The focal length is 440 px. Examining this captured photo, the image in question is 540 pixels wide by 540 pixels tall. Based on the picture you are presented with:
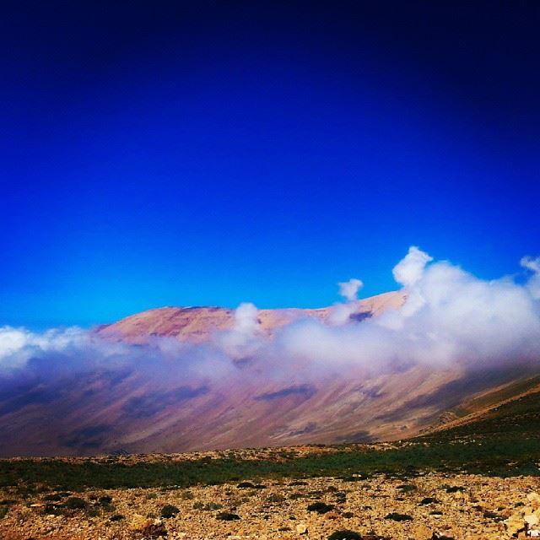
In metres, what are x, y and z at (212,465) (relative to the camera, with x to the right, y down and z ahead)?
(-6.63, 22.42, 51.06)

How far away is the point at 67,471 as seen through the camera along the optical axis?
4597cm

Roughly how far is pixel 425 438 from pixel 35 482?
63235 millimetres

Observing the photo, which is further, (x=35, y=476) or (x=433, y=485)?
(x=35, y=476)

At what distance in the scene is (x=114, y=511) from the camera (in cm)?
2411

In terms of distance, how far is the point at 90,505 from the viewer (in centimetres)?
2586

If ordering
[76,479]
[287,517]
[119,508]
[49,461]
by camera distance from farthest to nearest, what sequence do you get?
[49,461] → [76,479] → [119,508] → [287,517]

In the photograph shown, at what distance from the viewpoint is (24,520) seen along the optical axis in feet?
73.3

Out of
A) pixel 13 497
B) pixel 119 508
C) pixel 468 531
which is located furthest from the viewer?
pixel 13 497

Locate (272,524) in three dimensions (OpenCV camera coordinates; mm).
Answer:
(128, 11026, 19281)

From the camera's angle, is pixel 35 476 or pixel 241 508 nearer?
pixel 241 508

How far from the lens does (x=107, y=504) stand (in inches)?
1028

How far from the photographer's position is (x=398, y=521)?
1875 centimetres

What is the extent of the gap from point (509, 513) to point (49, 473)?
41783 millimetres

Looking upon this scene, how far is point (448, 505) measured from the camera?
2075cm

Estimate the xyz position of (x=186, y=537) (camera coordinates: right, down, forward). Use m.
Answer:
(-3.38, 10.89, 18.08)

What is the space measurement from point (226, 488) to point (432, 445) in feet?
132

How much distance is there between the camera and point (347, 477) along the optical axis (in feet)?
114

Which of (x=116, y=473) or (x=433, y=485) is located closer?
(x=433, y=485)

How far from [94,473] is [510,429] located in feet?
197

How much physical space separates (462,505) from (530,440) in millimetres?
40856

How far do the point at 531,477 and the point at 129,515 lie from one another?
23678mm

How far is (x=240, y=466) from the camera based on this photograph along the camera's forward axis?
50344mm
